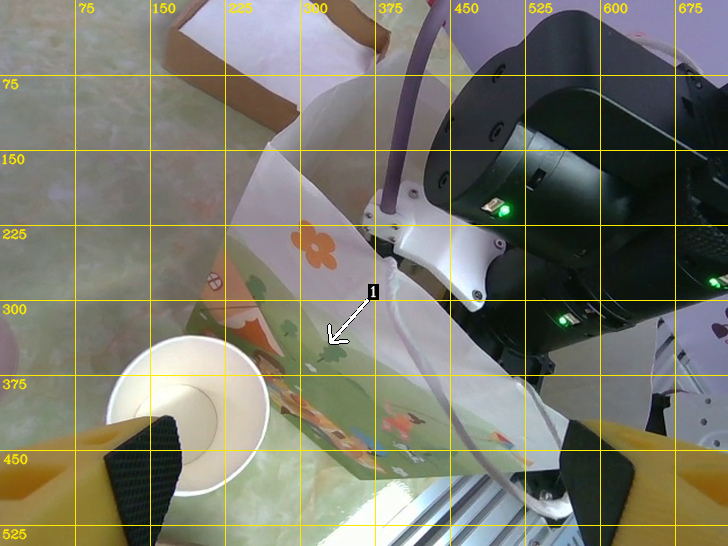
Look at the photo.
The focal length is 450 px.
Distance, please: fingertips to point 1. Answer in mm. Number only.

145

